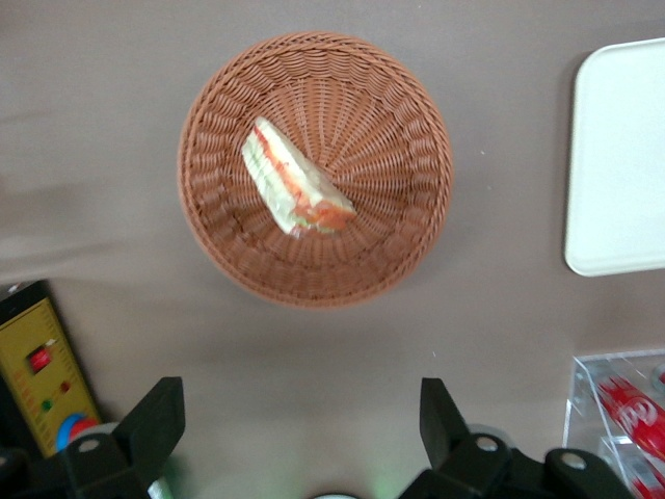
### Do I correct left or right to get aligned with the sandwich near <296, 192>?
left

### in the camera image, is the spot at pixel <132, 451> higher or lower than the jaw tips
lower

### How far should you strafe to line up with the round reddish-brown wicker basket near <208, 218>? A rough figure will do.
left by 13 cm

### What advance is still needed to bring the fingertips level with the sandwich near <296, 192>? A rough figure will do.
22 cm

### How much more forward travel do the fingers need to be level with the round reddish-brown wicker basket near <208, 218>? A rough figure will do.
31 cm

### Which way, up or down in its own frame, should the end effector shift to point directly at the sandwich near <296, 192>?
up

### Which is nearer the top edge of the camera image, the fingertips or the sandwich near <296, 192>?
the sandwich near <296, 192>

